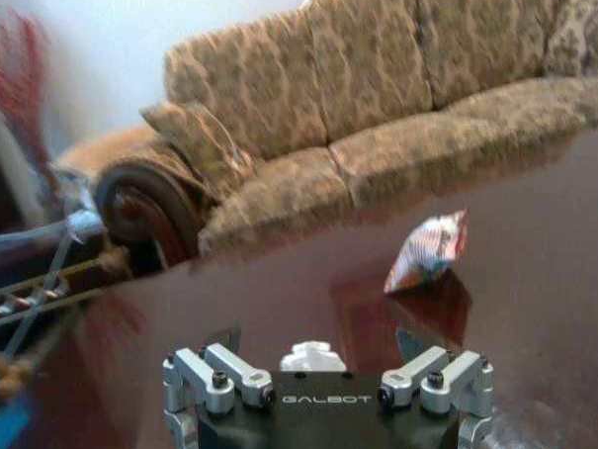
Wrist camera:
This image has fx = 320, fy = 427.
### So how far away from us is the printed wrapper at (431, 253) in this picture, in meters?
0.381 m

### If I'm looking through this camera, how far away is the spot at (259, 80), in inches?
60.6 in

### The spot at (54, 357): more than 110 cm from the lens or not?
no

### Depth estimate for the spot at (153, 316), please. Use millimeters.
531 mm

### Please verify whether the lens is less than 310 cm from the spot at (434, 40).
yes

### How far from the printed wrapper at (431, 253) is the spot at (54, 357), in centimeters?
57.9 cm

